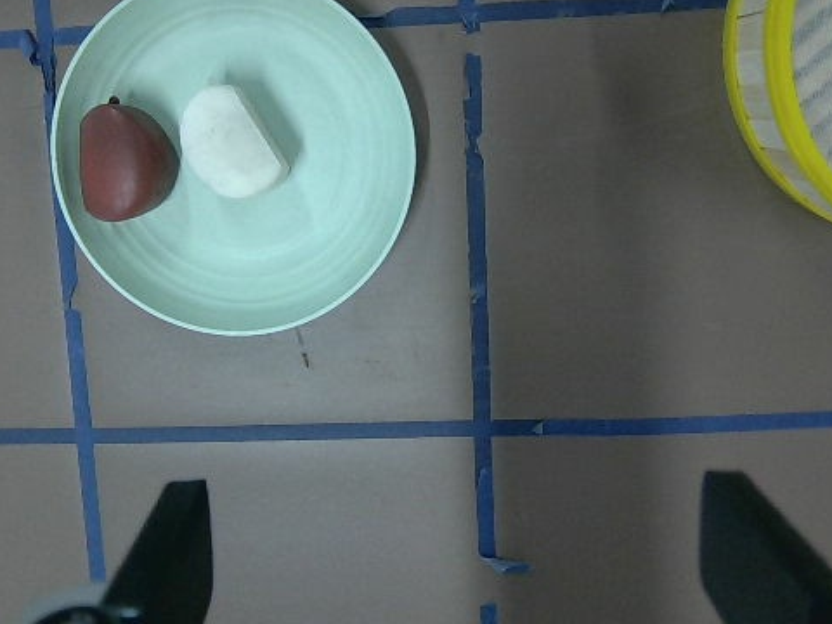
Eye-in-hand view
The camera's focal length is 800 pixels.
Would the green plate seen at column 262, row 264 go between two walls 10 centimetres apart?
No

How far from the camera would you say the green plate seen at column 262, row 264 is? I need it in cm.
Approx. 46.5 centimetres

